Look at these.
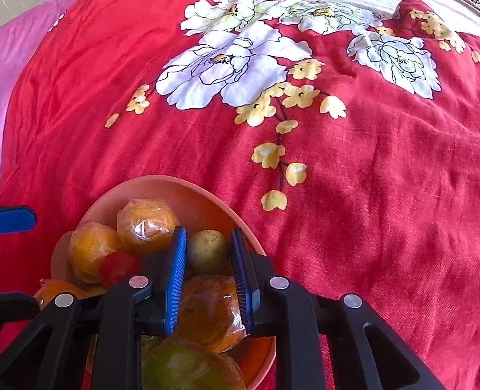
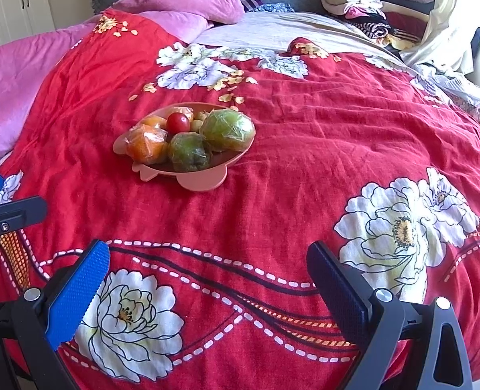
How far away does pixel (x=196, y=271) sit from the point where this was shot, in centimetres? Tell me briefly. It's roughly 17.9 cm from the lens.
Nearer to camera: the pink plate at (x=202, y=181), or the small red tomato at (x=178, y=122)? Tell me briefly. The pink plate.
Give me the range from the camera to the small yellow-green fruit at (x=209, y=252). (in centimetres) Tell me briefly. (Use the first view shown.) The small yellow-green fruit at (x=209, y=252) sits about 11.6 cm away.
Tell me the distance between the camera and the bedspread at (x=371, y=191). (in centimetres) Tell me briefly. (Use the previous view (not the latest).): Around 13.0 cm.
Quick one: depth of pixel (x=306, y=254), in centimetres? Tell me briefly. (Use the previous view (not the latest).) I'd estimate 12.9 cm.
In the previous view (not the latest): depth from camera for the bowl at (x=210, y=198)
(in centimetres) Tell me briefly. About 13.8 cm from the camera.
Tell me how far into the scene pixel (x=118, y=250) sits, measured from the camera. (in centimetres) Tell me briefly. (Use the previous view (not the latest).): Its depth is about 12.7 cm.
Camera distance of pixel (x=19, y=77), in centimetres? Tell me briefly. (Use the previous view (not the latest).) Depth: 21.1 cm.
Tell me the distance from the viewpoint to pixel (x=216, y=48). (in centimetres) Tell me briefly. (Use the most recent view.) I'd estimate 56.0 cm.
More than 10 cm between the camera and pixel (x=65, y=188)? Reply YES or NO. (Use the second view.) YES
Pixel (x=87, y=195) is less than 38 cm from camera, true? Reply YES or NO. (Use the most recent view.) YES
